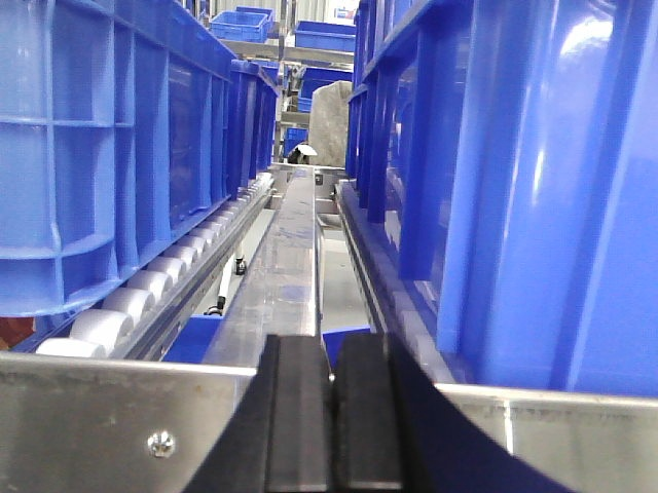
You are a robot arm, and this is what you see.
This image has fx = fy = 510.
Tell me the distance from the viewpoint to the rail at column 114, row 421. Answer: Around 7.2 in.
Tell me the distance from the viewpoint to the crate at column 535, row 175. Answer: Around 7.3 in.
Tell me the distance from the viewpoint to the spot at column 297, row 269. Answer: Around 11.7 in.
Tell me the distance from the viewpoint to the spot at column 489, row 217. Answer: Around 8.1 in.
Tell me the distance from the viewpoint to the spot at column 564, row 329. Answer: Around 7.7 in.
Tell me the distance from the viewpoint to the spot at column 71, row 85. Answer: Around 9.0 in.
